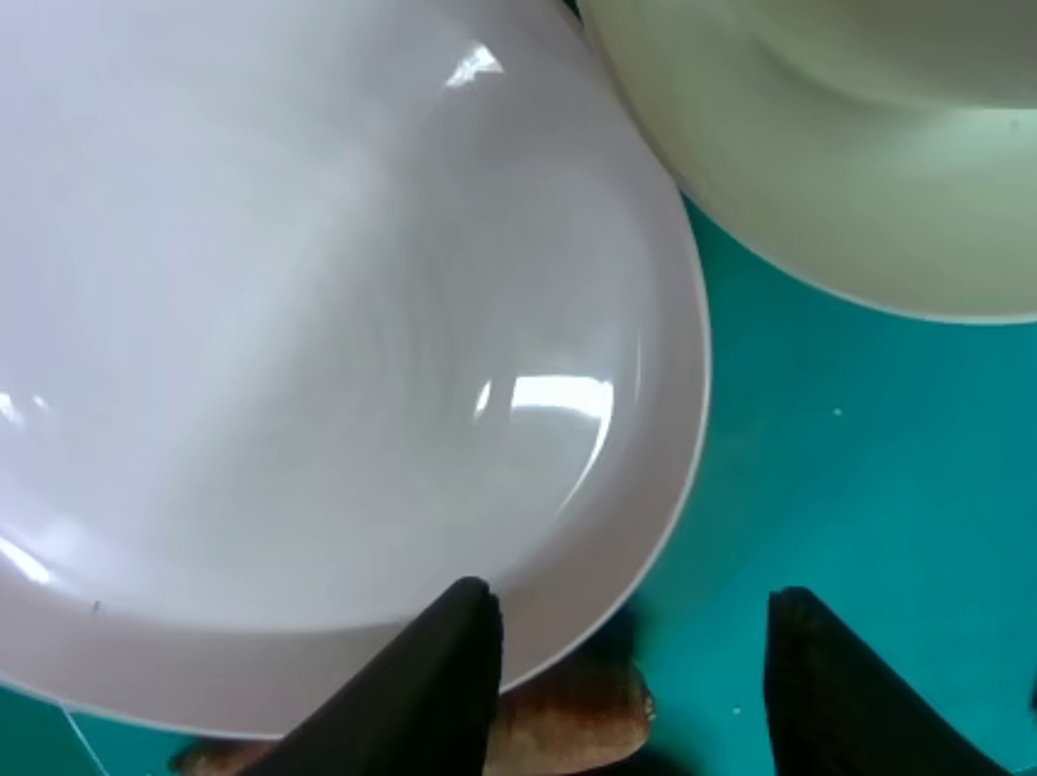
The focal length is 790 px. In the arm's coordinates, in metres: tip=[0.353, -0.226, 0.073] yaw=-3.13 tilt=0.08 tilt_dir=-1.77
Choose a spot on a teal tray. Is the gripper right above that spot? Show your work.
Teal tray: at (911, 456)
Where the gripper would land: (626, 388)
Offset right in the image ~ 0.064 m
Offset up in the image ~ -0.023 m
Image right, in the arm's axes = (cos(yaw), sin(yaw)) = (cos(-3.13), sin(-3.13)) = (-1.000, -0.012)
Image up, in the arm's axes = (-sin(yaw), cos(yaw)) = (0.012, -1.000)
Move = offset right * image right + offset up * image up = 0.064 * (-1.000, -0.012) + (-0.023) * (0.012, -1.000) = (-0.064, 0.022) m
Goal = tip + move = (0.353, -0.226) + (-0.064, 0.022) = (0.289, -0.204) m
Distance to move = sqrt((-0.064)**2 + 0.022**2) = 0.068 m
Lined up (within 0.02 m)? 0.068 >= 0.02, so no
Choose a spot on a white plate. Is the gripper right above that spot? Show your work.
White plate: at (283, 341)
Where the gripper would land: (626, 388)
Offset right in the image ~ -0.069 m
Offset up in the image ~ 0.008 m
Image right, in the arm's axes = (cos(yaw), sin(yaw)) = (cos(-3.13), sin(-3.13)) = (-1.000, -0.012)
Image up, in the arm's axes = (-sin(yaw), cos(yaw)) = (0.012, -1.000)
Move = offset right * image right + offset up * image up = -0.069 * (-1.000, -0.012) + 0.008 * (0.012, -1.000) = (0.069, -0.007) m
Goal = tip + move = (0.353, -0.226) + (0.069, -0.007) = (0.422, -0.233) m
Distance to move = sqrt(0.069**2 + (-0.007)**2) = 0.069 m
Lined up (within 0.02 m)? 0.069 >= 0.02, so no
